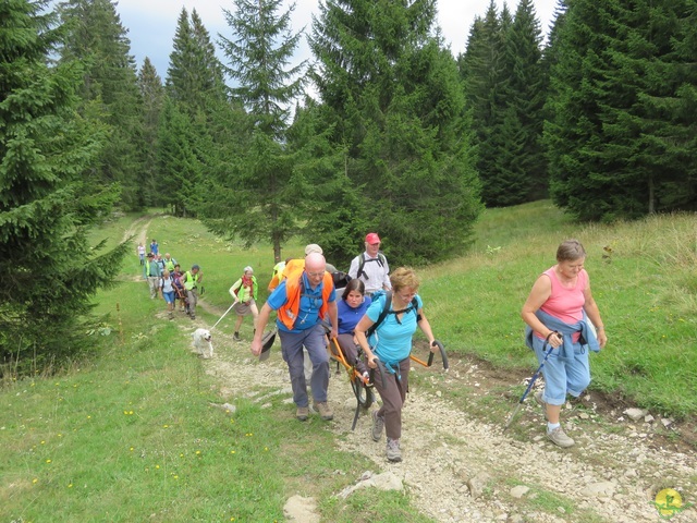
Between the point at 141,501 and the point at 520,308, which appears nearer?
the point at 141,501

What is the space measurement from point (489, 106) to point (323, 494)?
3873cm

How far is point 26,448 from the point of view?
521cm

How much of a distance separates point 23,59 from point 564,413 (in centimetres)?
1144

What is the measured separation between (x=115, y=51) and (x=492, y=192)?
47.2 metres

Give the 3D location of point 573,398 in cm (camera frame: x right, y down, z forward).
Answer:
(289, 176, 553)

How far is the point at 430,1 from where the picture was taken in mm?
15281

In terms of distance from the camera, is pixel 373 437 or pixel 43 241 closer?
pixel 373 437

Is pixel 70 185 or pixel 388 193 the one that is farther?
pixel 388 193

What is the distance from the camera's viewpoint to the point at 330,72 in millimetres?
15375

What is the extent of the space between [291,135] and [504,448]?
1218 cm

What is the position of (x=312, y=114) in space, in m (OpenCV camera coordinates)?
(-1.21, -4.85, 14.23)

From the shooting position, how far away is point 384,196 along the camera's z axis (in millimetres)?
15352

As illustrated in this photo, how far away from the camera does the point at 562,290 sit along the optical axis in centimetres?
452

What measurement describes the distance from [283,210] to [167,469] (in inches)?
408

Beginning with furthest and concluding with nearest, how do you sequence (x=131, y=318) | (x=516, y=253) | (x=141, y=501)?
(x=131, y=318), (x=516, y=253), (x=141, y=501)

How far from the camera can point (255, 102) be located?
14523 millimetres

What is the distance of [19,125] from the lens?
8117 millimetres

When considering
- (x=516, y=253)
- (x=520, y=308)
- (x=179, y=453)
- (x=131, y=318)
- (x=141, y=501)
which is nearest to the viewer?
(x=141, y=501)

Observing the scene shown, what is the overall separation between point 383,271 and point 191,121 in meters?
52.4

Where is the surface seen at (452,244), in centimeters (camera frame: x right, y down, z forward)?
(388, -63, 1603)

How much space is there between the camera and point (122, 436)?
5301 mm

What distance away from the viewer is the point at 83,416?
20.2 feet
